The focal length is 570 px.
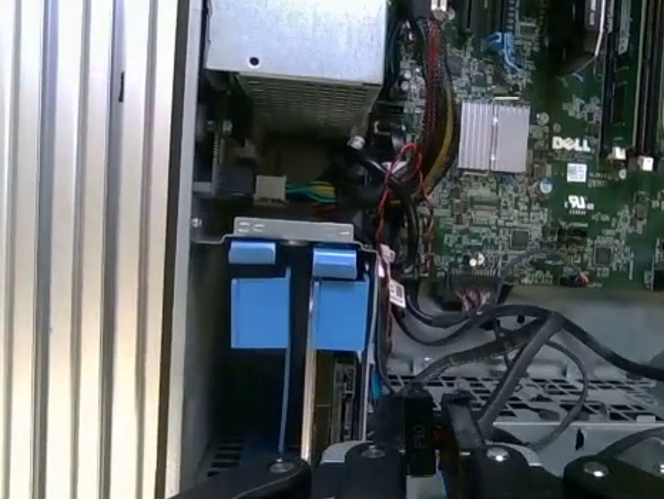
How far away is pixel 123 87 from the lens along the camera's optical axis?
14.16 inches

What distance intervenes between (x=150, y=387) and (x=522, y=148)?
278mm

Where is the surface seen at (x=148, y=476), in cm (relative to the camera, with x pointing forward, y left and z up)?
(36.8, 11.6, -14.5)

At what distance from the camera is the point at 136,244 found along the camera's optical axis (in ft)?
1.191

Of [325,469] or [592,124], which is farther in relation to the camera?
[592,124]

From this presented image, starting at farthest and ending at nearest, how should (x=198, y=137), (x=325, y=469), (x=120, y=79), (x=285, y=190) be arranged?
(x=120, y=79) → (x=285, y=190) → (x=198, y=137) → (x=325, y=469)

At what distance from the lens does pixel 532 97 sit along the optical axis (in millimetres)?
350

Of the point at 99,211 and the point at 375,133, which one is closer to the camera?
the point at 375,133

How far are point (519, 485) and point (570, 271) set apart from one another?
0.941ft

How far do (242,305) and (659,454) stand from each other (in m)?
0.186

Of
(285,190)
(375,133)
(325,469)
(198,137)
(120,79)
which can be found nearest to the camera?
(325,469)

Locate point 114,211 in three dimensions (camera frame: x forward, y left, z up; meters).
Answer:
(0.361, 0.134, 0.024)

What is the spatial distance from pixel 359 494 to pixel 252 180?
15.4cm

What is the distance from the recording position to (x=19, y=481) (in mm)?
363

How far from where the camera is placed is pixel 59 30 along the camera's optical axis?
354 mm

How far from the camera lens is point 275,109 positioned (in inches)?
10.17

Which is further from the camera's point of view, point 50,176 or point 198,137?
point 50,176

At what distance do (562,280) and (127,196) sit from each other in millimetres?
281

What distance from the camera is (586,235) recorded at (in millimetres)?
358

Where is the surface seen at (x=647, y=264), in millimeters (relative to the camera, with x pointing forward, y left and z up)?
(363, -213, -10)

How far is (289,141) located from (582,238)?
0.197 metres

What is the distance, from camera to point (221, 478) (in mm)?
107

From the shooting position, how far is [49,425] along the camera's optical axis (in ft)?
1.192
